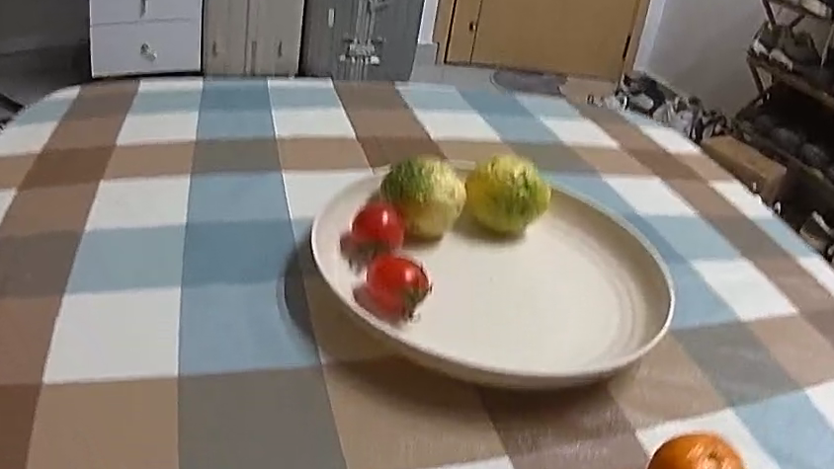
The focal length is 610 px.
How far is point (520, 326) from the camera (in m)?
0.32
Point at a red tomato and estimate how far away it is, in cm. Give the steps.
Pixel: (395, 284)
Opposite edges: (367, 272), (423, 299)
Apparent size = √((423 − 367)² + (299 − 272)²) = 62 px
Physical size ≈ 3.0 cm
Depth = focal length × physical size / apparent size = 610 × 3.0 / 62 = 29.5 cm
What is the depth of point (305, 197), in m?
0.39
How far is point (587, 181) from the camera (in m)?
0.49
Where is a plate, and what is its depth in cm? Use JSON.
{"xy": [554, 306], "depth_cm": 33.3}
